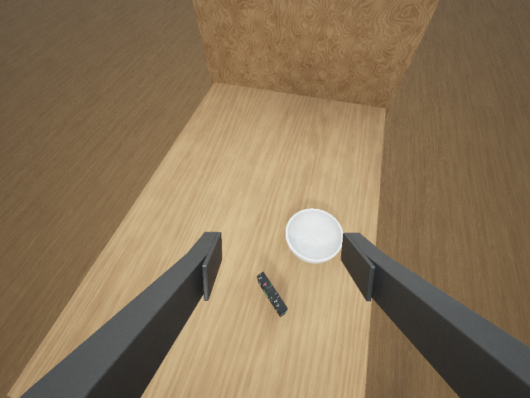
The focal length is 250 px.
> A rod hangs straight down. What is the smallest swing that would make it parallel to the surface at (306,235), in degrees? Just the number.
90
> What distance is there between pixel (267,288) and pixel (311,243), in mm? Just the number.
143
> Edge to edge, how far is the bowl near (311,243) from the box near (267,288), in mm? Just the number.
67
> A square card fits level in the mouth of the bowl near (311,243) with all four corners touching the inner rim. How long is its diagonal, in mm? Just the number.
102
